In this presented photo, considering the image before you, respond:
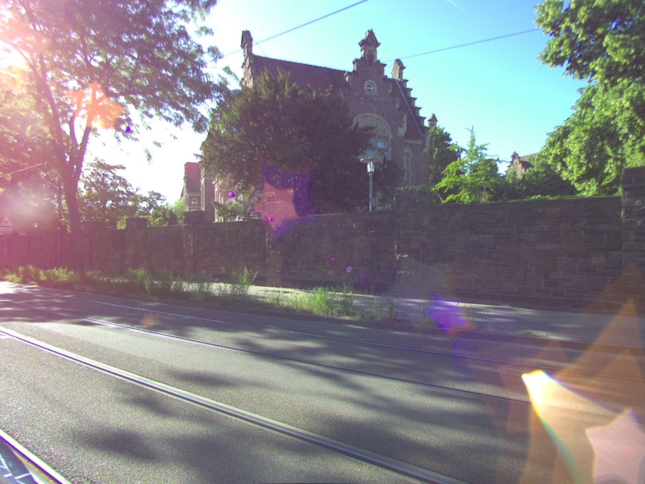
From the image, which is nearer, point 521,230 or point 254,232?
point 521,230

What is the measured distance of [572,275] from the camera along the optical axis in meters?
8.43

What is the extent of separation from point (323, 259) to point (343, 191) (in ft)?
23.4

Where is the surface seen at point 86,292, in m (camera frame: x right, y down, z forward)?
(-8.22, 1.70, 13.77)

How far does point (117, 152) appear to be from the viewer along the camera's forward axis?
19820mm

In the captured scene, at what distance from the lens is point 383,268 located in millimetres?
11059

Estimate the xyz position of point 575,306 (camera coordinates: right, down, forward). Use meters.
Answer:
(5.14, 1.27, 8.36)

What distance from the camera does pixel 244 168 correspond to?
19848 mm

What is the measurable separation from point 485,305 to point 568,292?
164cm

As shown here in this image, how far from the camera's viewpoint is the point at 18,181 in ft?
116

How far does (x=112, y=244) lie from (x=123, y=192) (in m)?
29.6

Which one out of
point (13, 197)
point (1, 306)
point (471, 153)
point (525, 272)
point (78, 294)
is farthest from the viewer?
point (471, 153)

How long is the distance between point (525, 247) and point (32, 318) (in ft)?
36.7

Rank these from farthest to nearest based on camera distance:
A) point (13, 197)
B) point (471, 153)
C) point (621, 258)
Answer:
point (471, 153) → point (13, 197) → point (621, 258)

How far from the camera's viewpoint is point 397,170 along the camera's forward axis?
20.0 metres

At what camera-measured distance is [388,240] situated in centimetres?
1095

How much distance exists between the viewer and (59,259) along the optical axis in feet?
77.2

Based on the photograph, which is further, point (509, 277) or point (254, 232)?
point (254, 232)

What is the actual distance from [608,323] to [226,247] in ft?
38.1

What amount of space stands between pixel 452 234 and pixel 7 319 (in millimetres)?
10345

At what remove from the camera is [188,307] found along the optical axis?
10333 mm

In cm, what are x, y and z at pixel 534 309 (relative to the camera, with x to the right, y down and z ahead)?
(454, 139, 877)

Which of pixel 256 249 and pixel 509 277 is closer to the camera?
pixel 509 277
